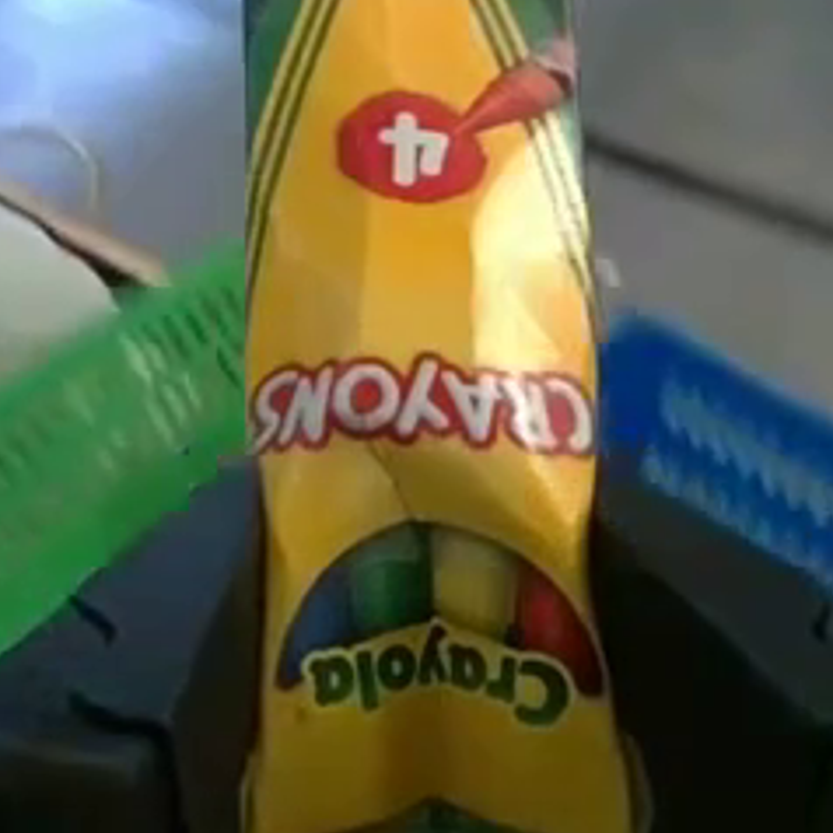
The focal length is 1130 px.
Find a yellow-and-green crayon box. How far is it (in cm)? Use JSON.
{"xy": [421, 302], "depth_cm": 10.0}
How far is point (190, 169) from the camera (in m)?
2.00
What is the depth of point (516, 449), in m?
0.09
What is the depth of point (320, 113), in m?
0.11
